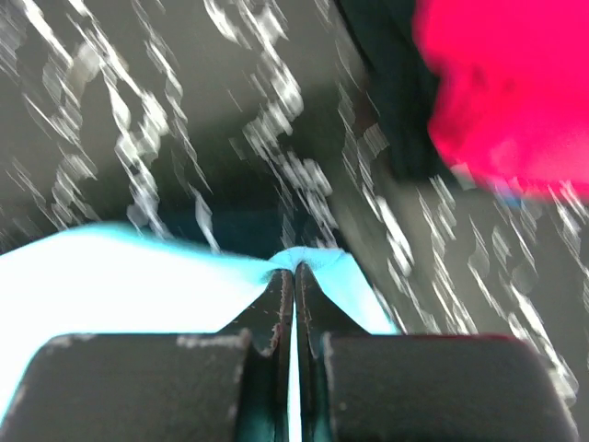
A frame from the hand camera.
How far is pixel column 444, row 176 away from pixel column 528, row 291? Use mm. 121 mm
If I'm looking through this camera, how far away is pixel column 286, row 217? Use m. 0.29 m
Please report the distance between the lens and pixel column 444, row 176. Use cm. 28 cm
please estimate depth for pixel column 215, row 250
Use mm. 294 mm
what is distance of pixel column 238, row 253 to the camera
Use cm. 29 cm
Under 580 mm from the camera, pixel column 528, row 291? Yes
